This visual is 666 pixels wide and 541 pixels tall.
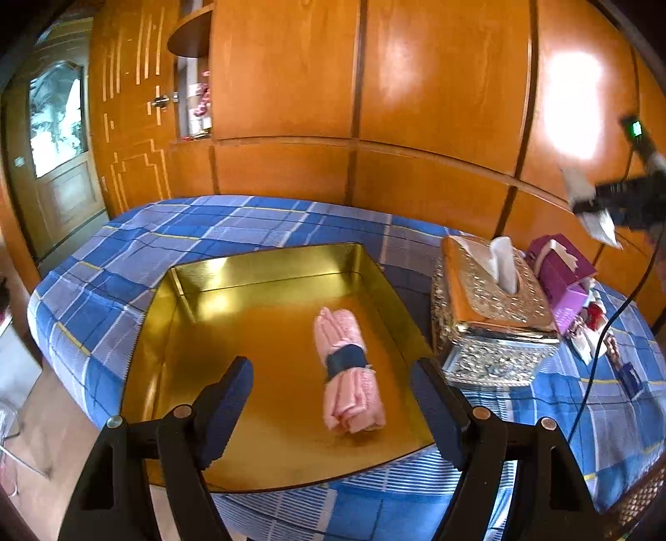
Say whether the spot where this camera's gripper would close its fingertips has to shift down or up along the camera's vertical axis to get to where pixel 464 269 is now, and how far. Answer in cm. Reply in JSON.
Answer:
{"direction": "up", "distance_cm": 5.6}

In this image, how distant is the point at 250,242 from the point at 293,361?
0.852 feet

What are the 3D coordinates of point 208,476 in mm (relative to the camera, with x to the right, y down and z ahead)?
(-105, 159, 156)

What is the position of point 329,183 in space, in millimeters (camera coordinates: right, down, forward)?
(-3, -252, 566)

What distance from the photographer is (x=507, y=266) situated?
0.647 feet

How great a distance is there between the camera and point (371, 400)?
18.2 centimetres

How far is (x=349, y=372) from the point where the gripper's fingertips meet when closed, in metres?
0.08

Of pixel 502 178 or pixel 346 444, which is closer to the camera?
pixel 346 444

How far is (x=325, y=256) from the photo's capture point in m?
0.35

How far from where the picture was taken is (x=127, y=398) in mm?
155

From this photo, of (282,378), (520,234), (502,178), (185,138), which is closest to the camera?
(282,378)

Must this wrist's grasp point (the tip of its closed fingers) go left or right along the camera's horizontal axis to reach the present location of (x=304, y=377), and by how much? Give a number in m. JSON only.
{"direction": "left", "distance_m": 0.026}

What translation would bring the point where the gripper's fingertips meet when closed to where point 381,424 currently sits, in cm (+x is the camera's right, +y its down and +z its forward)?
(4.0, 7.2, 5.1)

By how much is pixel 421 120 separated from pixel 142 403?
2.092 feet

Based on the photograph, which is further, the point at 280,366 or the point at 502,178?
the point at 502,178

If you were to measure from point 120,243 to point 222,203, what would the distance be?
0.28 m

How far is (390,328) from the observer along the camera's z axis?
0.935 ft

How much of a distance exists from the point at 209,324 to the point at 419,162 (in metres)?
0.50

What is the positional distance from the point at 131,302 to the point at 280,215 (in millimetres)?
341

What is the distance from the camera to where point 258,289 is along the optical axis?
342mm

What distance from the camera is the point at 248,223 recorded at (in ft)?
1.61

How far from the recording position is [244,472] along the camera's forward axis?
0.540 feet

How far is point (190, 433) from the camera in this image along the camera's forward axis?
0.205 feet

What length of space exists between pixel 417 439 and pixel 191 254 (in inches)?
17.31

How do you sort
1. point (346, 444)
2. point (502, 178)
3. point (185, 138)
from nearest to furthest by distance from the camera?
point (346, 444)
point (502, 178)
point (185, 138)

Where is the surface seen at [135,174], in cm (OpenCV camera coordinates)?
(-113.7, -67.0, 104.6)
